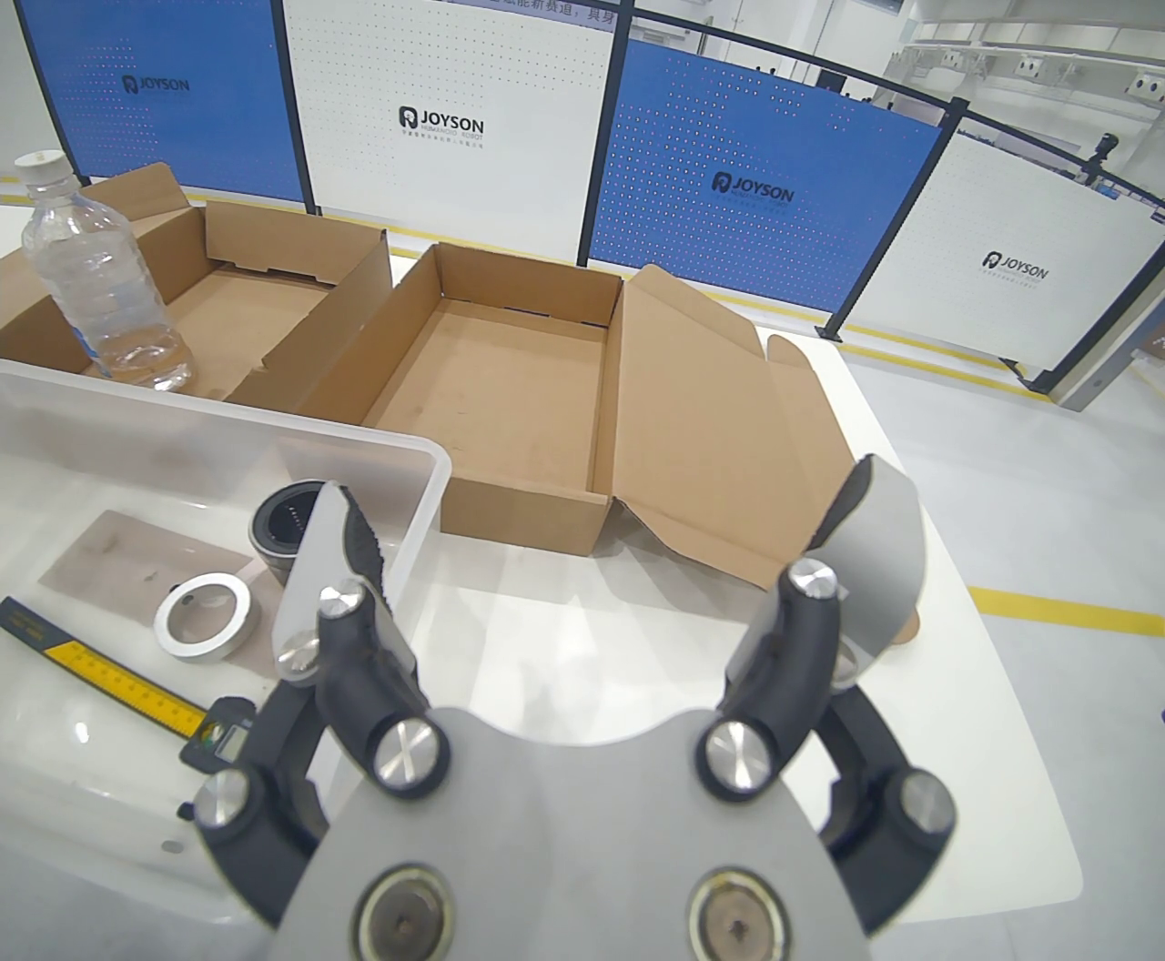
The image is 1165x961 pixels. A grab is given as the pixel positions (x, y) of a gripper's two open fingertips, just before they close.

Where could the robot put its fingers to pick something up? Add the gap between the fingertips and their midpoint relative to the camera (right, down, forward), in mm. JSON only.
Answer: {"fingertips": [[157, 673], [264, 576]], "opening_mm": 70, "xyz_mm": [-213, 92, 240]}

